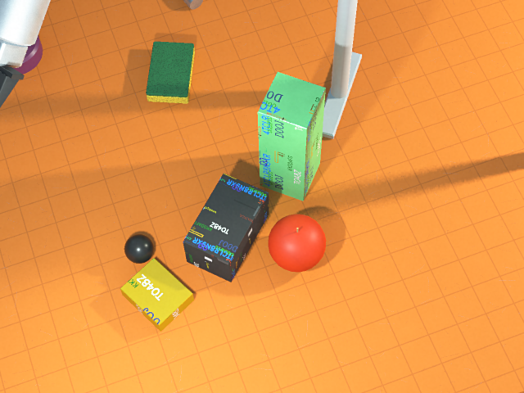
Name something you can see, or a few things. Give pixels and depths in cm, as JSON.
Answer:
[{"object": "box", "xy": [157, 294], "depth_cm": 143.5}, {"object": "sponge", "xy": [170, 72], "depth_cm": 161.0}]

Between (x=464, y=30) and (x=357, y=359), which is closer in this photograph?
(x=357, y=359)

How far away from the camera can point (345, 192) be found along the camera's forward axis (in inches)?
60.44

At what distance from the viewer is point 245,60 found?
5.407 ft

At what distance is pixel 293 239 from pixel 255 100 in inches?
11.49

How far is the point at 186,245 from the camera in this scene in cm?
142.9

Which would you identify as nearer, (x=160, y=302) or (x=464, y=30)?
(x=160, y=302)

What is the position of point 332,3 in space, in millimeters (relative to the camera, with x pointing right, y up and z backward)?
(117, 320, -1698)

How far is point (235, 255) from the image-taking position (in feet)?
4.679

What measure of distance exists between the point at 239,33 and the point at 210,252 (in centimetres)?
43.0

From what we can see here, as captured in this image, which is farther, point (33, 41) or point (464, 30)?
point (464, 30)

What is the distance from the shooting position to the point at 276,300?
145.8cm

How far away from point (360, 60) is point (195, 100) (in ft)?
0.897

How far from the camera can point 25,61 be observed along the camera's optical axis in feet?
5.300

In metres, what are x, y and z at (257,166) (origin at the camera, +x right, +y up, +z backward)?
(-0.007, 0.045, -1.558)

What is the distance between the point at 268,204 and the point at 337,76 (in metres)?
0.220

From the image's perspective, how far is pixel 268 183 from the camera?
1526mm

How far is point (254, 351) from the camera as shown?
1423 mm
